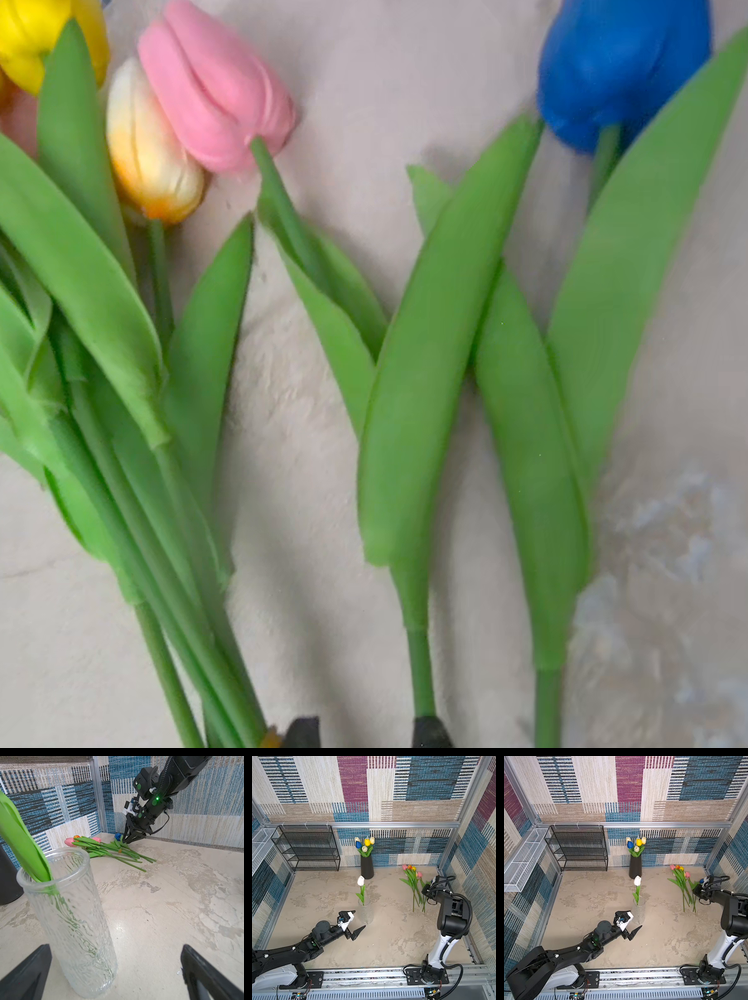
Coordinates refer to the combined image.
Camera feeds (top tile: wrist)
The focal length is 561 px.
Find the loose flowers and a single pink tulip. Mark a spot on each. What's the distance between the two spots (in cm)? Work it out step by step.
Loose flowers: at (96, 335), depth: about 13.9 cm
Single pink tulip: at (215, 85), depth: about 15.4 cm
Difference across the image: about 7.2 cm
Depth difference = 15.4 - 13.9 = 1.5 cm
Total distance = sqrt(difference across the image^2 + depth difference^2) = sqrt(7.2^2 + 1.5^2) = 7.4 cm
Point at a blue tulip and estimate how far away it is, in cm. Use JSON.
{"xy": [625, 40], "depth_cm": 10.8}
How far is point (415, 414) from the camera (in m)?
0.121
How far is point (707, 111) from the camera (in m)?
0.105
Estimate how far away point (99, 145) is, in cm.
15.8
